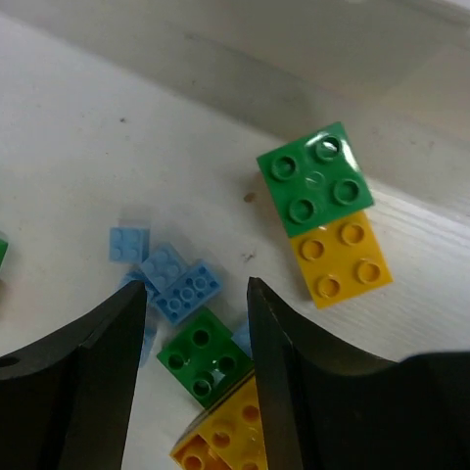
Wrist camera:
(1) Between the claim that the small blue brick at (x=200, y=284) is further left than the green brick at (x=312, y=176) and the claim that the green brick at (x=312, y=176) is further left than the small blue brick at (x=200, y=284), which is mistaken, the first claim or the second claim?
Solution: the second claim
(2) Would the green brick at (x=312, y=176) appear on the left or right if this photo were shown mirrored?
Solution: left
